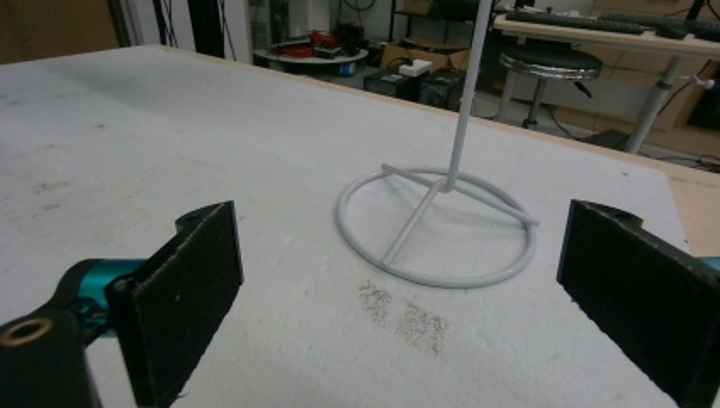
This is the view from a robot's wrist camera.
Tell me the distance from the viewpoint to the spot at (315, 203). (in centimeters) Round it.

27 cm.

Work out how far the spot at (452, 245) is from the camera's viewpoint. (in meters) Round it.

0.23 m.

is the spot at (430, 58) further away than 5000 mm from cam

Nope.

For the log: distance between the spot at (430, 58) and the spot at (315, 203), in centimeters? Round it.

243 cm.

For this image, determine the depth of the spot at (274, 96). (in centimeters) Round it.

46 cm.

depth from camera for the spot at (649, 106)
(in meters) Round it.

1.49 m.

